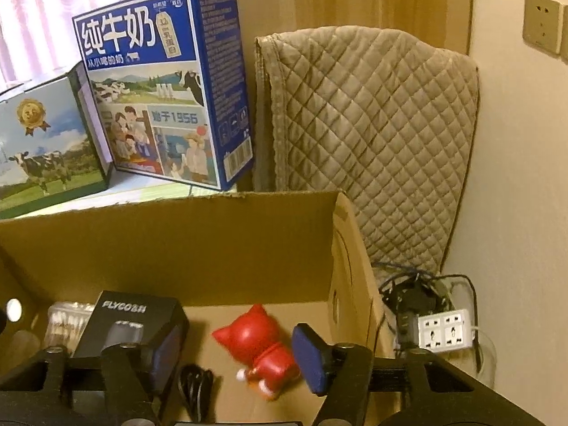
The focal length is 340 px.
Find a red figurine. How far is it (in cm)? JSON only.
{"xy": [250, 339], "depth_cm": 25.3}
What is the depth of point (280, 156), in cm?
52.2
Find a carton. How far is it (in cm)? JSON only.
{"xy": [163, 58], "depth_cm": 35.0}
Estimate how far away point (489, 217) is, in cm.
51.1
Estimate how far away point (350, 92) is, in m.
0.46
